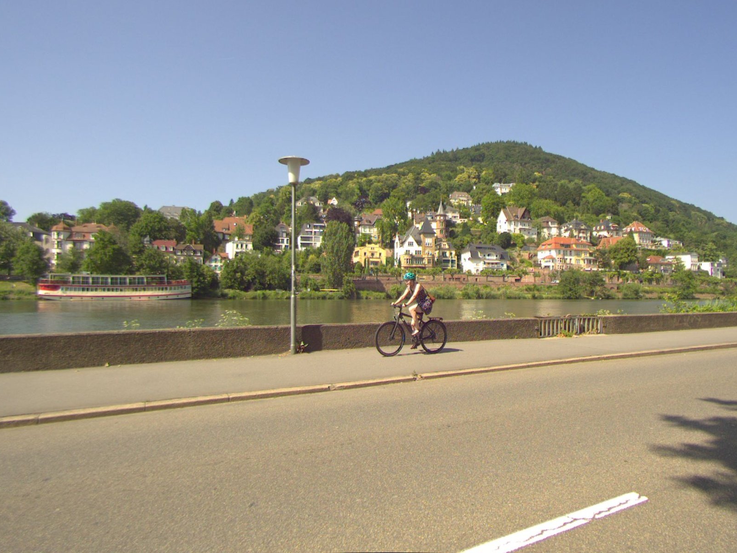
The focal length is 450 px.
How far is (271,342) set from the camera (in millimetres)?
9551

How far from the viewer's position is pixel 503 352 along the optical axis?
9873 millimetres

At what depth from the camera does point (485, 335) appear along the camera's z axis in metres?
12.3

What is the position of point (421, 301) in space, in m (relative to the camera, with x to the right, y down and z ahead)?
(1.11, 0.50, 9.52)

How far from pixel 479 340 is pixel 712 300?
56.0 ft

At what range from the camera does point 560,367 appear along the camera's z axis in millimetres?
8494

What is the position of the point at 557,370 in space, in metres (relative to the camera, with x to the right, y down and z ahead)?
(3.50, 1.66, 8.22)

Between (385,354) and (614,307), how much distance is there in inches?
461

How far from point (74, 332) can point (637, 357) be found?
11.2 meters

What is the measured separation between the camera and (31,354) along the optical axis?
25.3ft

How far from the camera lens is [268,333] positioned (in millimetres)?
9551

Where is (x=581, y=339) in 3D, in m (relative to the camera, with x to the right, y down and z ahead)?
(5.86, 1.66, 12.18)

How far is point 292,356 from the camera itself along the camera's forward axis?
9038mm

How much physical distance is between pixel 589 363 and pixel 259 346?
6.72m

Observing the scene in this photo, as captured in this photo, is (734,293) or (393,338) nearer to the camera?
(393,338)

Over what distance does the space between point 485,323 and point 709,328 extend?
963 cm

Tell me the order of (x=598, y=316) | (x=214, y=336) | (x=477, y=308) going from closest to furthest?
(x=214, y=336), (x=477, y=308), (x=598, y=316)

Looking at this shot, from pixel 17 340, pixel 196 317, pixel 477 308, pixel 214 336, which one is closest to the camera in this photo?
pixel 17 340

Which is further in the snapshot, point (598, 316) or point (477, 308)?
point (598, 316)

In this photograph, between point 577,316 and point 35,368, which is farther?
point 577,316

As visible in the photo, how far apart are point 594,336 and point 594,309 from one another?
13.2ft

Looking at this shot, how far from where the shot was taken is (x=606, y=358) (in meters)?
9.57

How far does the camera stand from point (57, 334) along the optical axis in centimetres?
787
